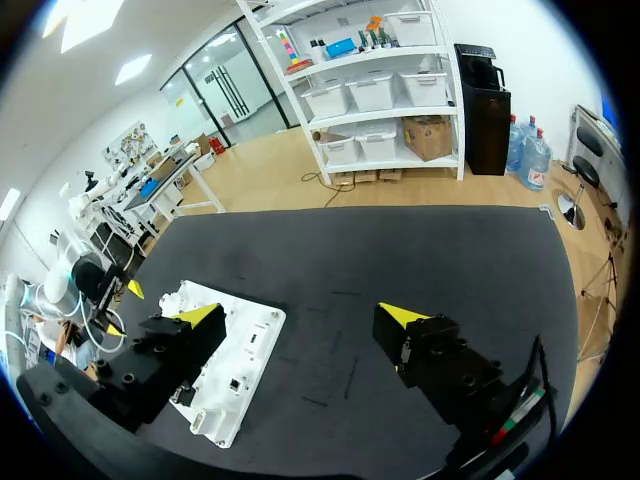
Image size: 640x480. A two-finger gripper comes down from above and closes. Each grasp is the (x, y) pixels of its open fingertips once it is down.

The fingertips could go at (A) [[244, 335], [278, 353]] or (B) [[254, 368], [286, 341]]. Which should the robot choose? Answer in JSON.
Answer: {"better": "A", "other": "slips"}

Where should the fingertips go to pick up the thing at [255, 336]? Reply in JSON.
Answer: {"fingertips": [[246, 354], [276, 328]]}

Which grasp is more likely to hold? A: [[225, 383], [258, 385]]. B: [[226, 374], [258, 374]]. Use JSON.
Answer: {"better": "A", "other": "slips"}

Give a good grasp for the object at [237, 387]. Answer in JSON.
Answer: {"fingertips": [[227, 381], [254, 390]]}

